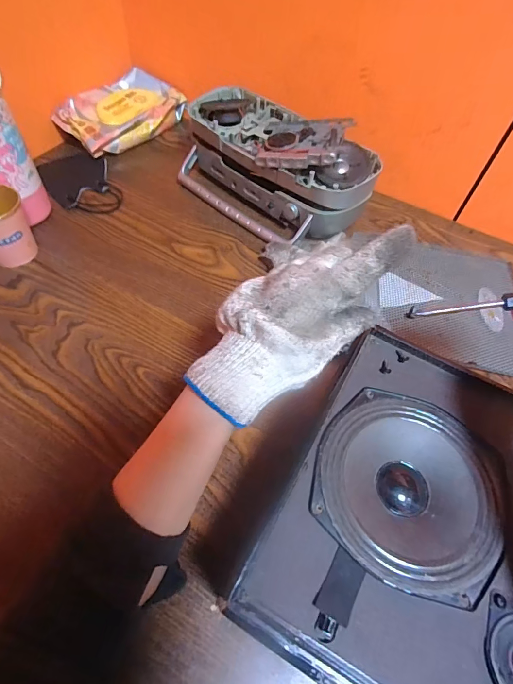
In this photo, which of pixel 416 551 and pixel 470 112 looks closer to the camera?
pixel 416 551

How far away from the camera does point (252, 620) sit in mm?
210

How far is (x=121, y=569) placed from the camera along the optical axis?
29.6 centimetres

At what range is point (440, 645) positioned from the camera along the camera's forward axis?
217 millimetres

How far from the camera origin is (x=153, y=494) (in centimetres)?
23.5

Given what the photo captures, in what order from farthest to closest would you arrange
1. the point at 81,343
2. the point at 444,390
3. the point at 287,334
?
the point at 81,343
the point at 444,390
the point at 287,334

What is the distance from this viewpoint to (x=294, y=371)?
0.807ft

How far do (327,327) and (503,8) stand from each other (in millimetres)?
417

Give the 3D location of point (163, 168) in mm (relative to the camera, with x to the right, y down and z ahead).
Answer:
(-144, -268, 584)

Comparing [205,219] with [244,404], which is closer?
[244,404]

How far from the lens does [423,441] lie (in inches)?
11.32

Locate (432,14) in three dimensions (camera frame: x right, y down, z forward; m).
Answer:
(0.197, -0.366, 0.422)

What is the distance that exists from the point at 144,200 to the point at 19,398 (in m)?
0.320

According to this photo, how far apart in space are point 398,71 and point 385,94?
29 millimetres

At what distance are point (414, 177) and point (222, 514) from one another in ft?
1.747

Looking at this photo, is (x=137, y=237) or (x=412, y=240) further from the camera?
(x=137, y=237)

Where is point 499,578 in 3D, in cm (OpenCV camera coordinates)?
(15.2, 14.8, 23.6)

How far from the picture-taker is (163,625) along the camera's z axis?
0.913ft

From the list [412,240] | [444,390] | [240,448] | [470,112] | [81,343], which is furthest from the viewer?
[470,112]

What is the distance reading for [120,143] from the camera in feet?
1.904

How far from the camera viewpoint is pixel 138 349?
410 mm

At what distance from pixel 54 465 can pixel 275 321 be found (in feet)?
0.811

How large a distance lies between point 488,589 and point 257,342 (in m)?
0.208
